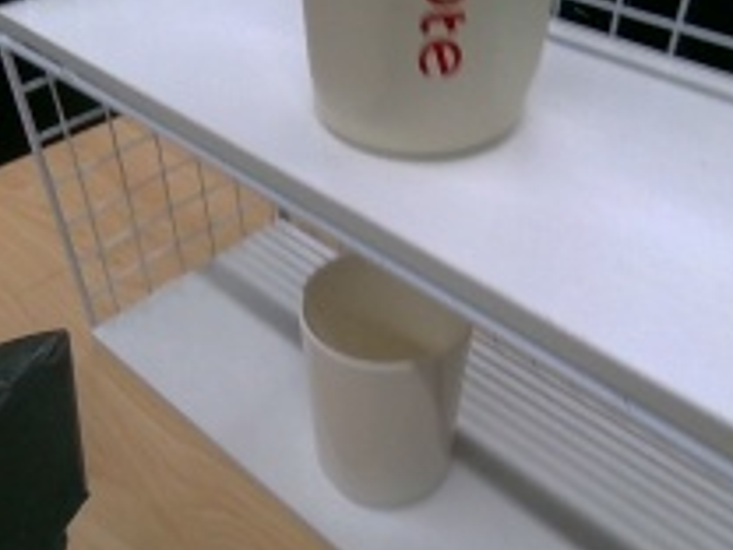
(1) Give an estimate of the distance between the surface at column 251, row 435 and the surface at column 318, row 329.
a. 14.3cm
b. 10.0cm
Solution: b
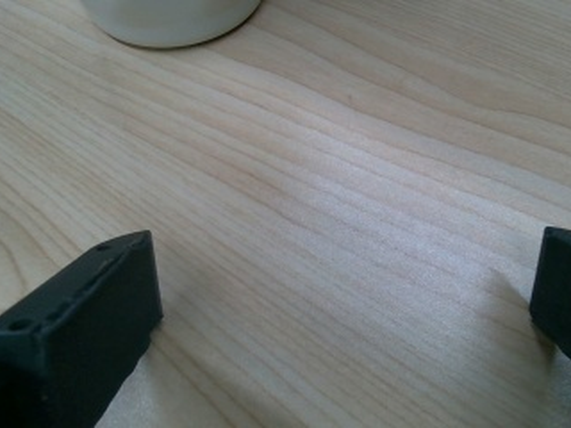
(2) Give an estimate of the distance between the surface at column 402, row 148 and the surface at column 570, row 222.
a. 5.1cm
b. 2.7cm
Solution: a
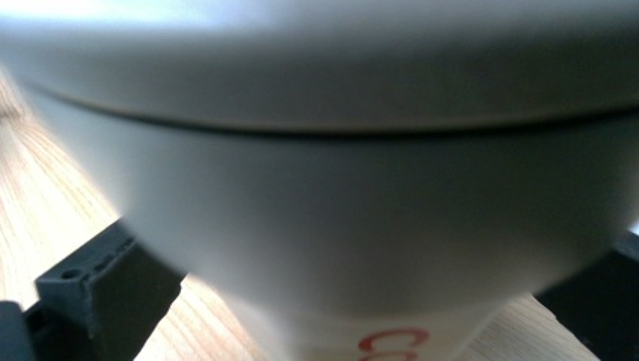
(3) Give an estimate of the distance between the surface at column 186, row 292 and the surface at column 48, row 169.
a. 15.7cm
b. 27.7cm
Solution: a
